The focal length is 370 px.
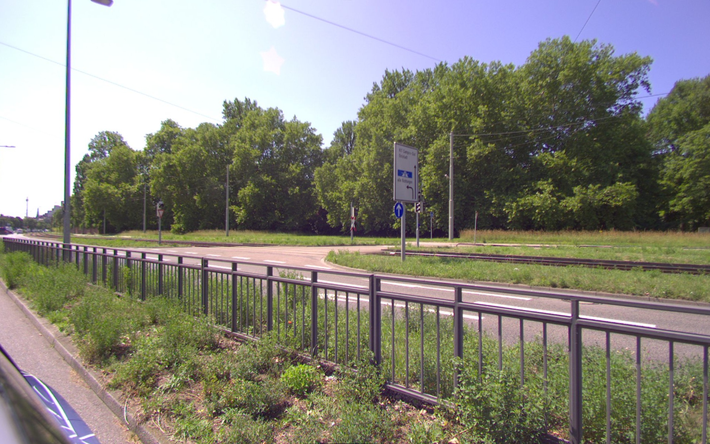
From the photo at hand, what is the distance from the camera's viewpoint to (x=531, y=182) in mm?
40987

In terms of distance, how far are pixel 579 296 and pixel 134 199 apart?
86792 millimetres

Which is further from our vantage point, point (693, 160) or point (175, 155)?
point (175, 155)

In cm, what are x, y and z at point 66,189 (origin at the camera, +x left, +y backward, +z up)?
(866, -1126, 94)

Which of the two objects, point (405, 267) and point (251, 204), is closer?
point (405, 267)

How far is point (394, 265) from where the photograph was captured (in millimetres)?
13220

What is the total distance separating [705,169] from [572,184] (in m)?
13.4

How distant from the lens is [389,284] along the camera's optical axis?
10.7 meters

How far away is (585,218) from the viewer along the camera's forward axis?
3728 centimetres

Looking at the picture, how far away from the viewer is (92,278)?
26.4ft

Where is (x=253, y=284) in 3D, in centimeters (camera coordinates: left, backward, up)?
(267, -1020, -171)

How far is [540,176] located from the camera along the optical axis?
41.3m

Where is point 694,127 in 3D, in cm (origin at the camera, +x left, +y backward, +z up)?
(-4871, -5210, 1275)

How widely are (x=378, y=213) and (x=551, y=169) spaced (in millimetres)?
20222

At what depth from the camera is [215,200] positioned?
74307 millimetres

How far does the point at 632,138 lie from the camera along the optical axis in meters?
40.2

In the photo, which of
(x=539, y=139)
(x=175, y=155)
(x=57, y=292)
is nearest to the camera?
(x=57, y=292)

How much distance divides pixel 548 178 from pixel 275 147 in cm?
4545

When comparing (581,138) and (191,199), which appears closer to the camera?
(581,138)

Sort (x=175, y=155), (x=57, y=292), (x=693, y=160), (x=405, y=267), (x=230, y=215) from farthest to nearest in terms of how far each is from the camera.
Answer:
(x=175, y=155), (x=230, y=215), (x=693, y=160), (x=405, y=267), (x=57, y=292)

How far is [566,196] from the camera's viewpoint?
3958 cm

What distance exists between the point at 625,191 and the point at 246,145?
59.8 m

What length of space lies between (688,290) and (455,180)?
3431 centimetres
